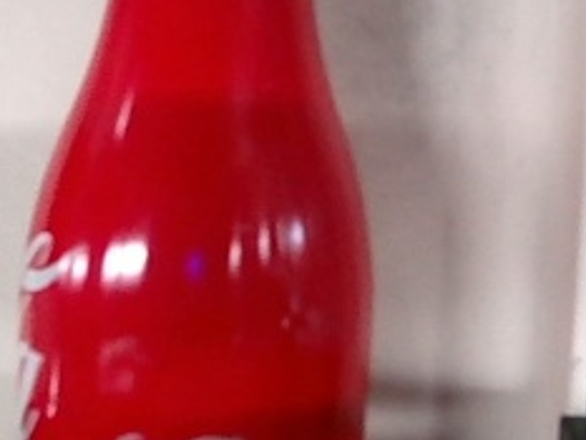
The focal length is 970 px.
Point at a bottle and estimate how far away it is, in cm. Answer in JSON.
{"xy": [197, 282], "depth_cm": 13.2}
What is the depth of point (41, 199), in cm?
14.6
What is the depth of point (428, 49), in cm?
17.5
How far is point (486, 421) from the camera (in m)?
0.17
